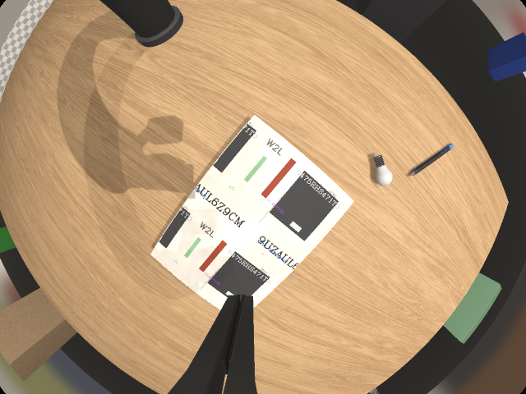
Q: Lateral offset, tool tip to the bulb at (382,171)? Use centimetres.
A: 16.5 cm right.
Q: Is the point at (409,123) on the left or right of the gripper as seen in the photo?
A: Right.
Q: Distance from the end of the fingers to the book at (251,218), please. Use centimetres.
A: 16.7 cm.
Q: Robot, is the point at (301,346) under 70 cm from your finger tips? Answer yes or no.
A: Yes.
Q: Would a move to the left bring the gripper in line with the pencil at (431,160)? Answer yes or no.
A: No.
